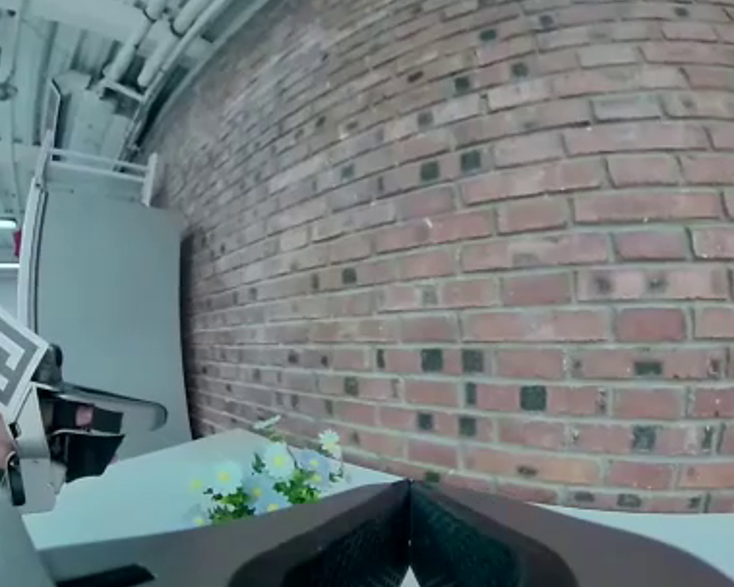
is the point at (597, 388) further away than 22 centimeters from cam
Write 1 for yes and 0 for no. 1
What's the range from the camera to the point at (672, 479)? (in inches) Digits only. 9.3
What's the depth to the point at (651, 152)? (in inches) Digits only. 12.2
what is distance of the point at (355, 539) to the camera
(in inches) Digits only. 2.5
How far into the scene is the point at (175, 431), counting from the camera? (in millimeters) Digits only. 934
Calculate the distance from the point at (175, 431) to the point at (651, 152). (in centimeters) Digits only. 148.3
